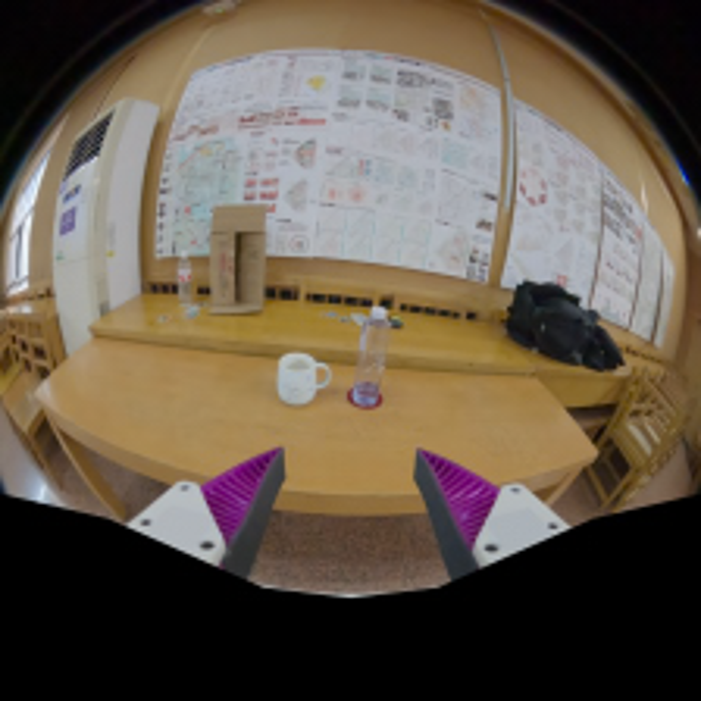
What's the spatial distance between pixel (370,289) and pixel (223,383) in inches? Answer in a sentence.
Pixel (223,383) lies at a distance from pixel (370,289) of about 30.9 in.
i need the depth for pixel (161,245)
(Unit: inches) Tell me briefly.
The picture puts pixel (161,245) at a depth of 41.3 in.
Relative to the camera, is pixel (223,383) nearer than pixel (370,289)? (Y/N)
Y.
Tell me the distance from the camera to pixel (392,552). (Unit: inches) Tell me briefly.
The range from the camera to pixel (392,552) is 36.0 in.
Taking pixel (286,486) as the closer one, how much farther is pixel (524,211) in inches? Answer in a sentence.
The difference in camera distance, pixel (524,211) minus pixel (286,486), is 24.5 in.
